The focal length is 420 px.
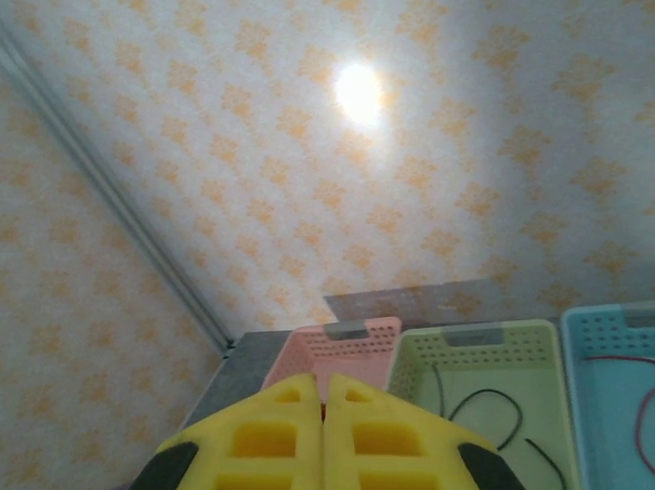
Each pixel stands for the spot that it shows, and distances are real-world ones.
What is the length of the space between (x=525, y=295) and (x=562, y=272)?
0.224 ft

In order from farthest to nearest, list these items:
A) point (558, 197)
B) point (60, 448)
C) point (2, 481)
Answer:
point (60, 448), point (2, 481), point (558, 197)

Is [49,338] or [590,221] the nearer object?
[590,221]

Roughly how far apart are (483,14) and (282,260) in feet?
1.672

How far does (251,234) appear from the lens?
783 millimetres

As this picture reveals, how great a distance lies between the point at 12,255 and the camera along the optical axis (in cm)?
67.5

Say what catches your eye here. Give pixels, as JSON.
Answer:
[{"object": "black cable", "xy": [510, 399]}]

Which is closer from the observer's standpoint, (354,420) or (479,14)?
(354,420)

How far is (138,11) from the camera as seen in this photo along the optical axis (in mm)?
590

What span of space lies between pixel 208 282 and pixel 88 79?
44.6 cm

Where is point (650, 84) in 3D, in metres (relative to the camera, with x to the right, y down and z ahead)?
(0.338, -0.168, 0.436)

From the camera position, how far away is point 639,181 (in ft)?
1.625

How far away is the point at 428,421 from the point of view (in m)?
0.071

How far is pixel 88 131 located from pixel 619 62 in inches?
32.19

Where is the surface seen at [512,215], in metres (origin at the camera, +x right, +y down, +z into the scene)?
(0.254, -0.040, 0.578)

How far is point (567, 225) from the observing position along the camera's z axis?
0.559m

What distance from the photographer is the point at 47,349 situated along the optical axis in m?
0.699

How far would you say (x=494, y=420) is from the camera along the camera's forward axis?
0.547 metres
